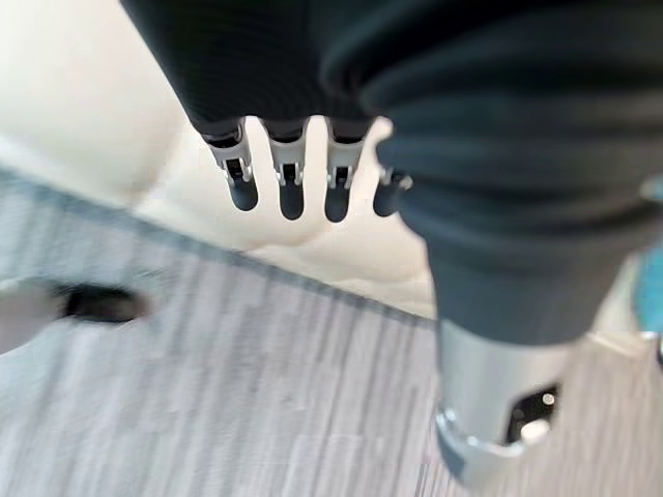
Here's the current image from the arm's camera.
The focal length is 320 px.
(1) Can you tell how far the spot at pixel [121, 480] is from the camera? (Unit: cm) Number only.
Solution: 57.0
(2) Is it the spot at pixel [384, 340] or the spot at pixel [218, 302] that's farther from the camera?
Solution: spot at pixel [384, 340]
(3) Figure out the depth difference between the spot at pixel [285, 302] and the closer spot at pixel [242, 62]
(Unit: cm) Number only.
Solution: 66.7
